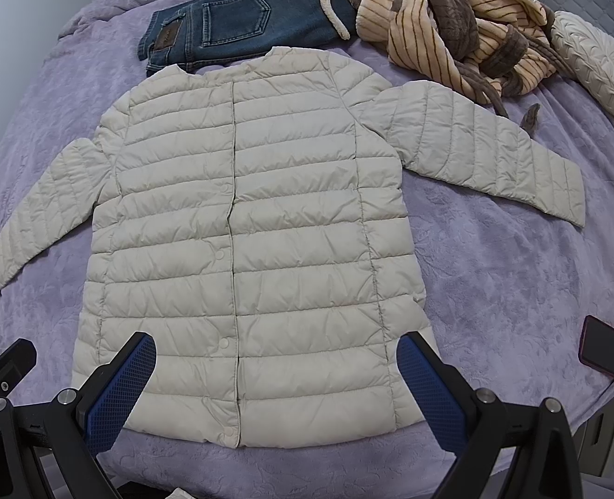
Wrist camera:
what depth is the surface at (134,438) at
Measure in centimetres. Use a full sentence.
The surface at (134,438) sits 22.8 centimetres from the camera.
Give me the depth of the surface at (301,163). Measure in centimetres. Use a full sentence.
Looking through the camera, the surface at (301,163) is about 31.6 centimetres away.
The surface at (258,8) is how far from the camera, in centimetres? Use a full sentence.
The estimated depth of the surface at (258,8) from the camera is 37.6 centimetres.
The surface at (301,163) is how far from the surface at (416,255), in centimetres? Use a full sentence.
From the surface at (416,255) to the surface at (301,163) it is 16.5 centimetres.
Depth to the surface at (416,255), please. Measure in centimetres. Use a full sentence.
The surface at (416,255) sits 29.6 centimetres from the camera.
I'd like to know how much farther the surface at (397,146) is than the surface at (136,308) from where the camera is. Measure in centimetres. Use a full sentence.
With the surface at (136,308) set to zero depth, the surface at (397,146) sits at 5.5 centimetres.
